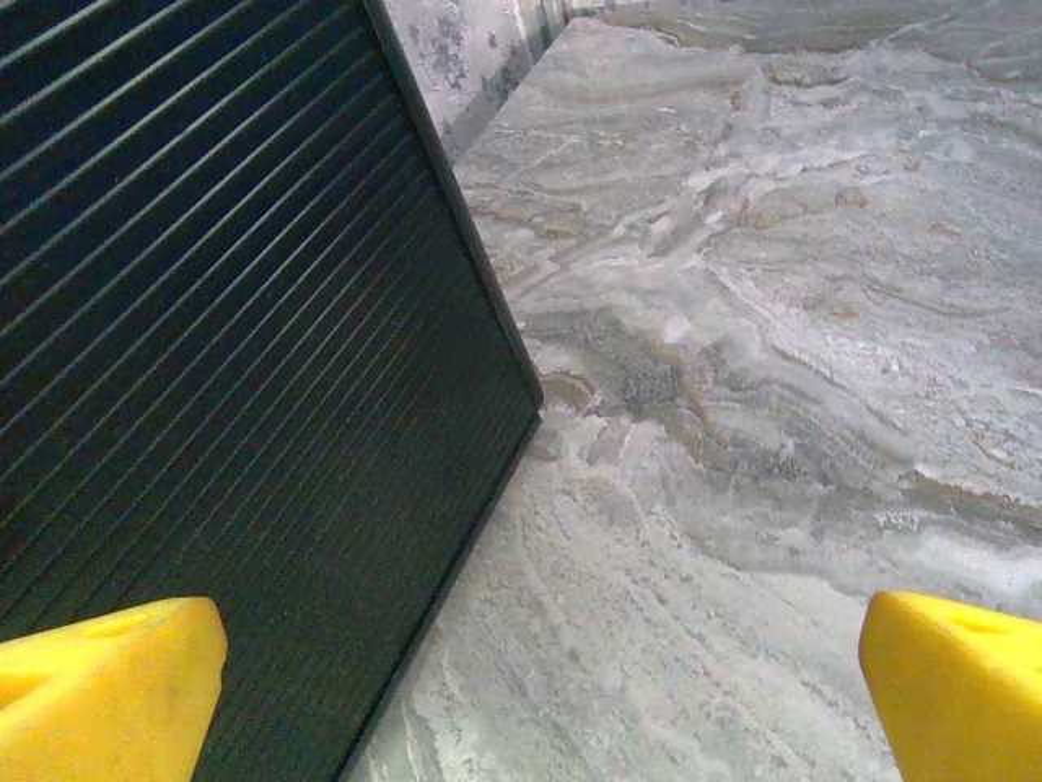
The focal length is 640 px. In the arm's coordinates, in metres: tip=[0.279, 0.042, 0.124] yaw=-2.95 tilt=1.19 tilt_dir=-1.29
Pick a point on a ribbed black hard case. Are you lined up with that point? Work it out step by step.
Ribbed black hard case: pixel (212, 360)
Where the gripper would land, going straight down: below the image
Error right in the image ≈ -0.055 m
Error up in the image ≈ 0.045 m
Image right, in the arm's axes = (cos(yaw), sin(yaw)) = (cos(-2.95), sin(-2.95)) = (-0.982, -0.190)
Image up, in the arm's axes = (-sin(yaw), cos(yaw)) = (0.190, -0.982)
Move = error right · image right + error up · image up = -0.055 · (-0.982, -0.190) + 0.045 · (0.190, -0.982) = (0.063, -0.034) m
New position = tip + move = (0.279, 0.042) + (0.063, -0.034) = (0.342, 0.008) m
Distance to move = √(0.063² + (-0.034)²) = 0.072 m
Lined up (within 0.02 m)? 0.072 ≥ 0.02, so no
